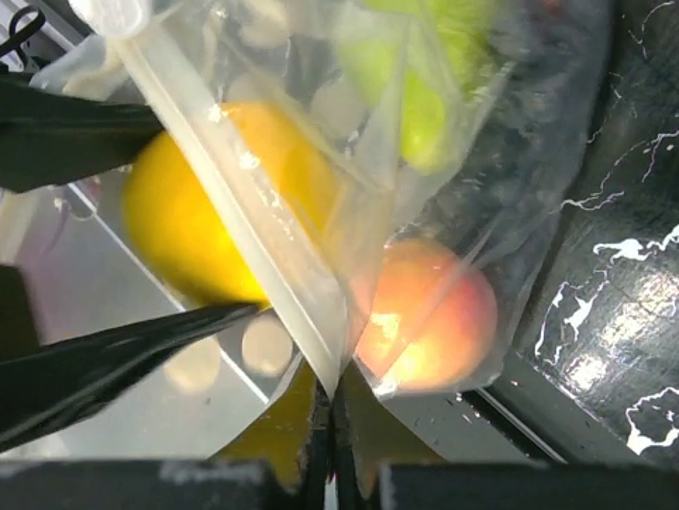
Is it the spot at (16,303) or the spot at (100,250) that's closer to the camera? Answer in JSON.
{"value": "spot at (16,303)"}
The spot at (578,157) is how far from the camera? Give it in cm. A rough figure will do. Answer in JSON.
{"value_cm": 26}
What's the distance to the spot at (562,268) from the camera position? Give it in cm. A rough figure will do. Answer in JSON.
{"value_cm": 27}
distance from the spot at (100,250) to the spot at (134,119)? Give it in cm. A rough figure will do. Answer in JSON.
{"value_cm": 39}
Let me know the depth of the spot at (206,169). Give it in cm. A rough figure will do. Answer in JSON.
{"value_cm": 12}
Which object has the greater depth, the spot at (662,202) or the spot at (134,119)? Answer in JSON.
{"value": "spot at (662,202)"}
